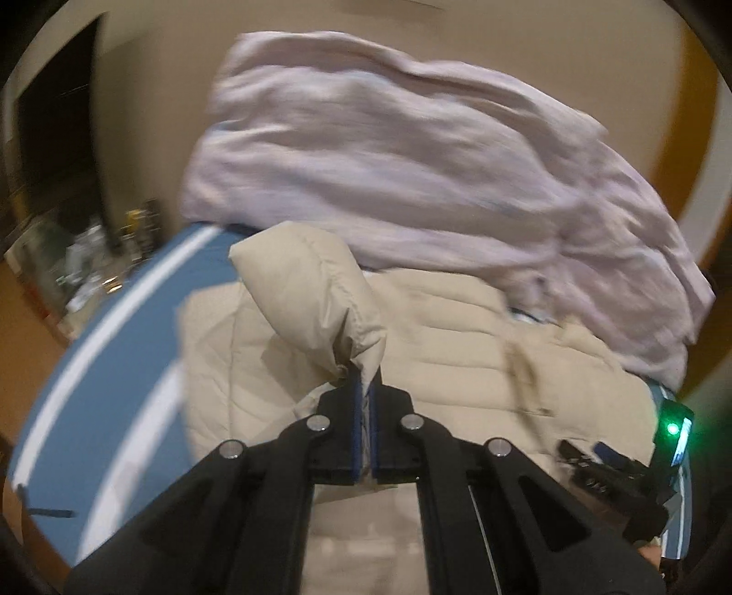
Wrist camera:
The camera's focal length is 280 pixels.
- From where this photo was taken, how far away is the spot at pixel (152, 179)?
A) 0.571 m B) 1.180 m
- A) 0.571 m
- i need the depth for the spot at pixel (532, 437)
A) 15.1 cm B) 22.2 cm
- B) 22.2 cm
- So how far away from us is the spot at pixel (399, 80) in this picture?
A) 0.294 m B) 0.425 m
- A) 0.294 m
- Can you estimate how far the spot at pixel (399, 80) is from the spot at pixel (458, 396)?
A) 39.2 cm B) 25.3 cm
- A) 39.2 cm
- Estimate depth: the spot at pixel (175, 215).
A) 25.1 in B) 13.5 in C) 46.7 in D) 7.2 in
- A) 25.1 in
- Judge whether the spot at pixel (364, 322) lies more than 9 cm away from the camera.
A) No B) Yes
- B) Yes
